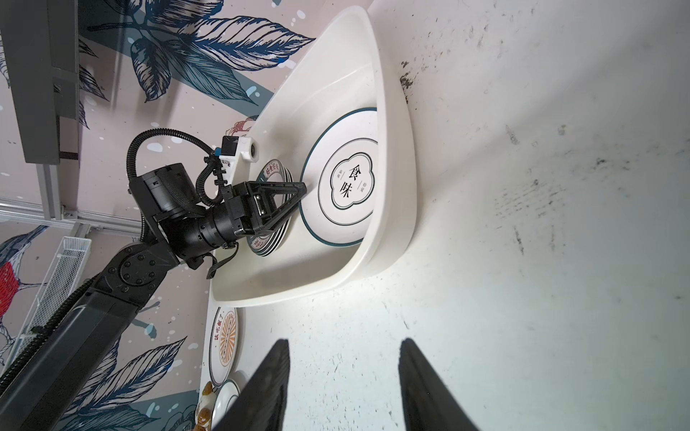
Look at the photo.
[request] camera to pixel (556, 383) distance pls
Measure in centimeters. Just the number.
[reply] 15.7
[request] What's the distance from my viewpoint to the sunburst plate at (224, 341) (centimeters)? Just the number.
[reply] 59.3
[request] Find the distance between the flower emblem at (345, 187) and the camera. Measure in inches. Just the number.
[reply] 13.6
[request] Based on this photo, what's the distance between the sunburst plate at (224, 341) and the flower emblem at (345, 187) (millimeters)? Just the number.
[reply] 509
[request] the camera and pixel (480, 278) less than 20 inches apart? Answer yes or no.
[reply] Yes
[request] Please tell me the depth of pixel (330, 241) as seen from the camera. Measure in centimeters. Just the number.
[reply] 33.8
